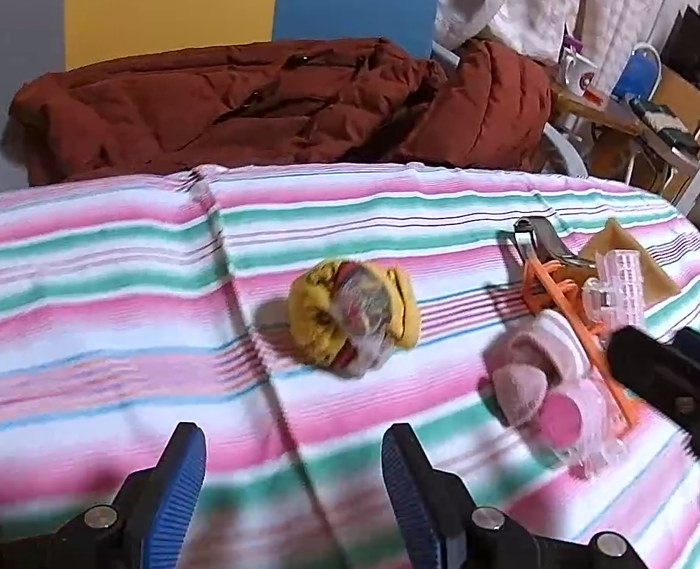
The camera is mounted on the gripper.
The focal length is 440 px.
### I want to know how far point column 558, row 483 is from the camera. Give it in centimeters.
approx. 21.5 cm

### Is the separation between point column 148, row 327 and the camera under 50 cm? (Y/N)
Y

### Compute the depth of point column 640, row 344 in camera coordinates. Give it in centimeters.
approx. 11.3 cm

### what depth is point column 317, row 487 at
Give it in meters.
approx. 0.178 m

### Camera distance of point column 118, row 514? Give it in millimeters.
approx. 69 mm

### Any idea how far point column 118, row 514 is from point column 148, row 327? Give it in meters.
approx. 0.161 m

